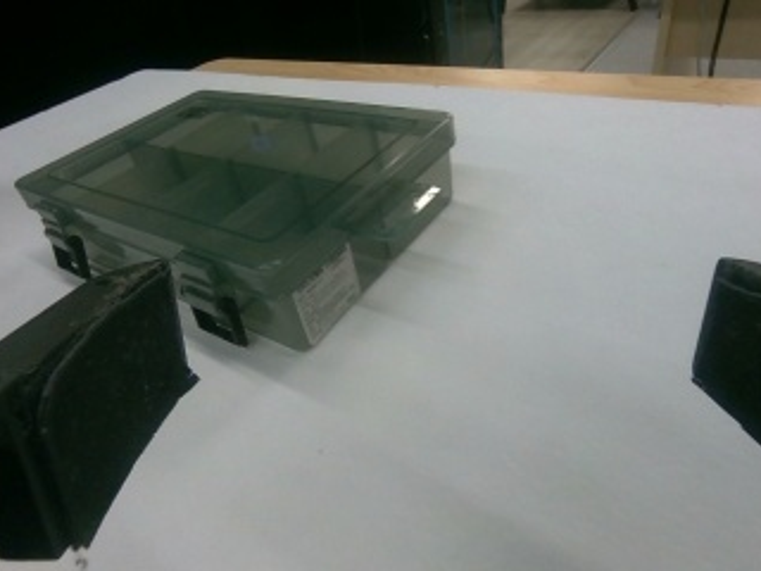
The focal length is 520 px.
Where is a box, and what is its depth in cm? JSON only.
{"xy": [277, 191], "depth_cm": 23.1}
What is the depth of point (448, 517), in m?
0.15
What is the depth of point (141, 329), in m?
0.08
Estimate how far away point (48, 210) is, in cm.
25.4
